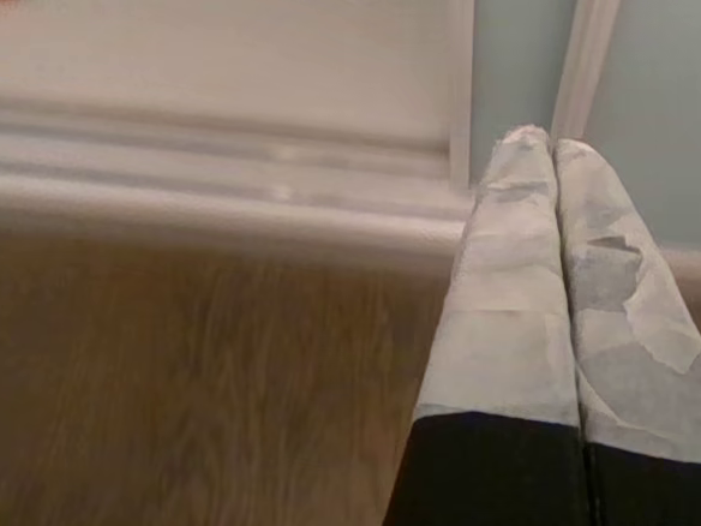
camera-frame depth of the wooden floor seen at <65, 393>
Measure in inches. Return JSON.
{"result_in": 30.6}
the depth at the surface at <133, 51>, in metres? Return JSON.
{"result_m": 0.813}
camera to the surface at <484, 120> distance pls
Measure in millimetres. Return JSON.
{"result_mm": 598}
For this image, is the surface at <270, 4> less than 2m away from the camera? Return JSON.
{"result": true}
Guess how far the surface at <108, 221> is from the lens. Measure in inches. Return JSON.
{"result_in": 31.9}
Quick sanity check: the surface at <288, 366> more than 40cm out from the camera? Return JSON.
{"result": true}
